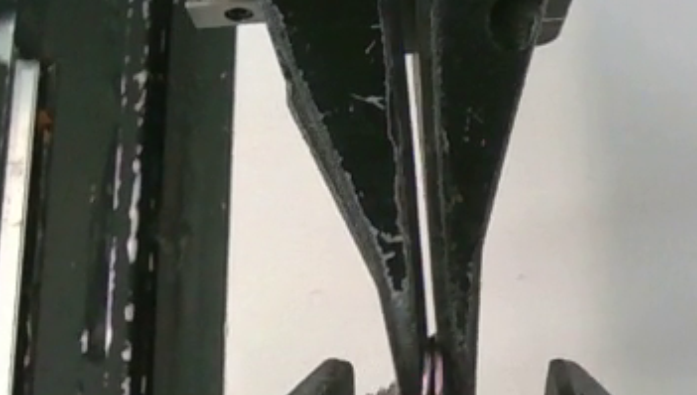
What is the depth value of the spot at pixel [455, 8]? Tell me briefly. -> Relative to the camera, the spot at pixel [455, 8] sits at a depth of 0.125 meters.
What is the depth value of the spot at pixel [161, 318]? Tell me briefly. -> Relative to the camera, the spot at pixel [161, 318] sits at a depth of 0.394 meters.
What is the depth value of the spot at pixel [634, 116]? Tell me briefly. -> Relative to the camera, the spot at pixel [634, 116] sits at a depth of 0.420 meters.
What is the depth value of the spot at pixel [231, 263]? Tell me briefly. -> Relative to the camera, the spot at pixel [231, 263] sits at a depth of 0.398 meters.
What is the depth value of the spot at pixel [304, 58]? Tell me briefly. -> Relative to the camera, the spot at pixel [304, 58] sits at a depth of 0.130 meters.
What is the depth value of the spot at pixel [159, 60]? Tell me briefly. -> Relative to the camera, the spot at pixel [159, 60] sits at a depth of 0.431 meters.
